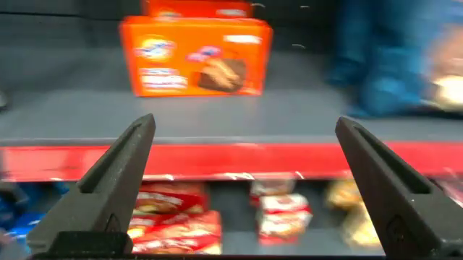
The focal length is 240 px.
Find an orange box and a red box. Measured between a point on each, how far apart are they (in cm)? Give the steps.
Orange box: pixel (195, 56), depth ≈ 31.3 cm
Red box: pixel (172, 197), depth ≈ 56.4 cm
Gap across the image ≈ 27.6 cm
Depth gap = 56.4 - 31.3 = 25.1 cm
Total distance = √(gap across the image² + depth gap²) = √(27.6² + 25.1²) = 37.3 cm
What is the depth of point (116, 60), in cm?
44.6
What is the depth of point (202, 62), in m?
0.319
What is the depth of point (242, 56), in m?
0.320
